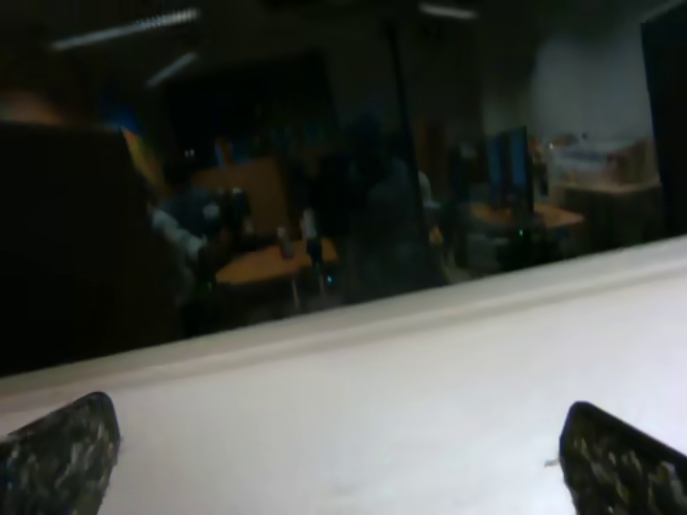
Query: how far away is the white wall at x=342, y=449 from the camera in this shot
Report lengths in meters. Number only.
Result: 0.581
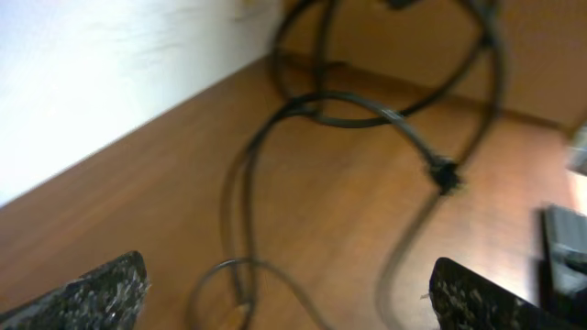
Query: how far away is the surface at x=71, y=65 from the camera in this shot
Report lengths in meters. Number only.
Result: 0.470
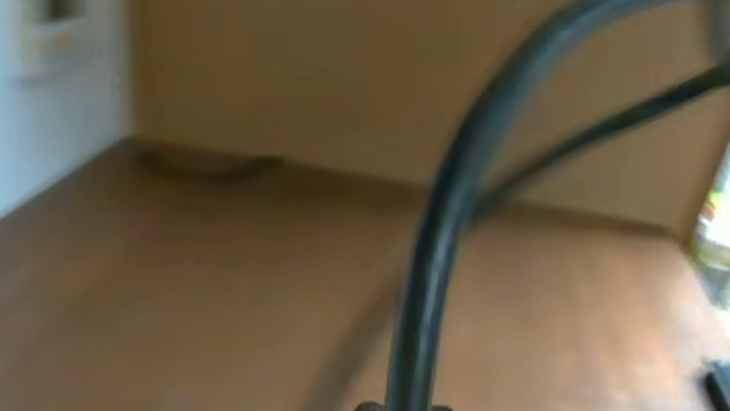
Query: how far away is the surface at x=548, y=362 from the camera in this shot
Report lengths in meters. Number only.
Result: 0.610
